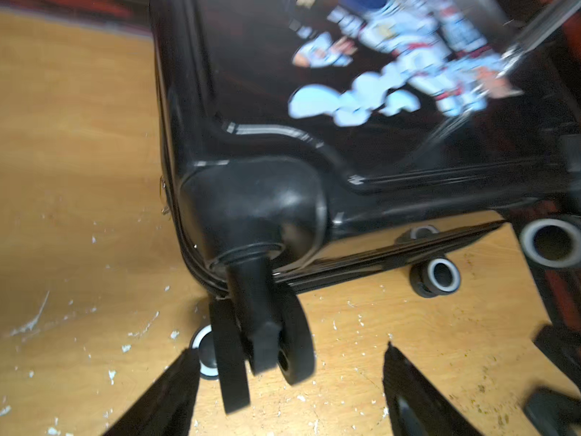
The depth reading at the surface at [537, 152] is 19.8 centimeters.
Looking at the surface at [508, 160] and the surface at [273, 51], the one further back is the surface at [508, 160].
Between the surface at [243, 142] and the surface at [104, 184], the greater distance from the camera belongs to the surface at [104, 184].
